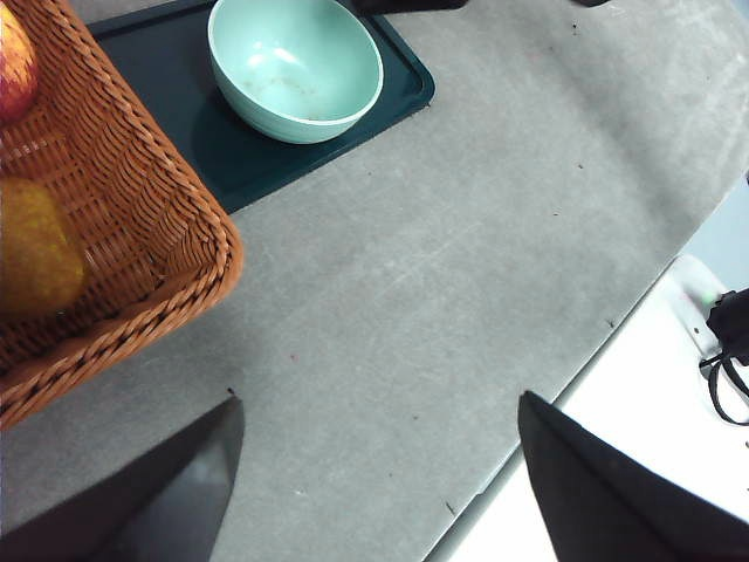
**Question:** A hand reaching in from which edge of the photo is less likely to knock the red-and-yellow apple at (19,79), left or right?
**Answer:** Right.

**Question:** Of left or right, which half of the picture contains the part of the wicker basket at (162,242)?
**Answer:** Left.

